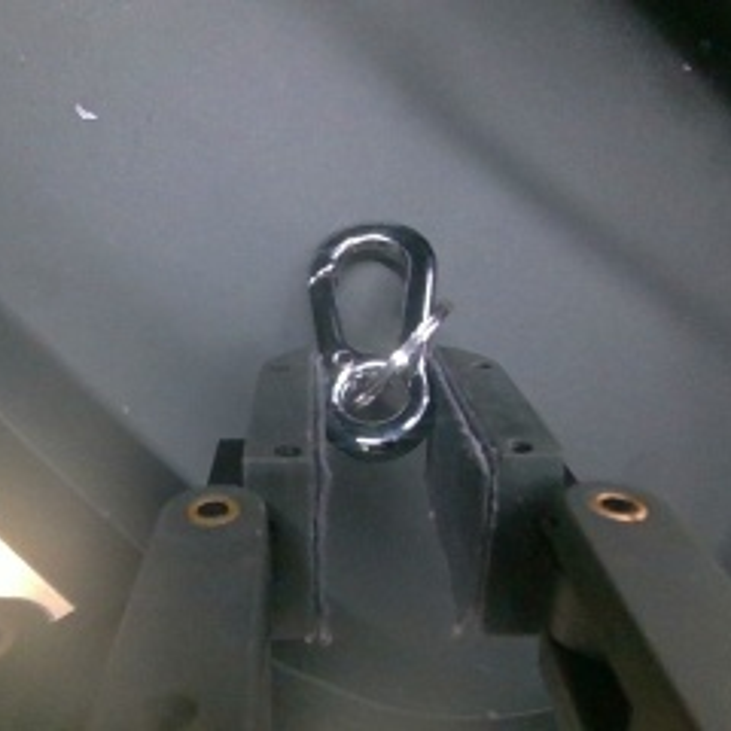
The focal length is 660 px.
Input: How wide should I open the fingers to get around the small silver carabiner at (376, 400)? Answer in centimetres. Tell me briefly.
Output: The small silver carabiner at (376, 400) is approximately 1.9 cm in width.
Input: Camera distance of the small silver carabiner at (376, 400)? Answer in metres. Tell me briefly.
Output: In camera coordinates, the small silver carabiner at (376, 400) has a depth of 0.104 m.
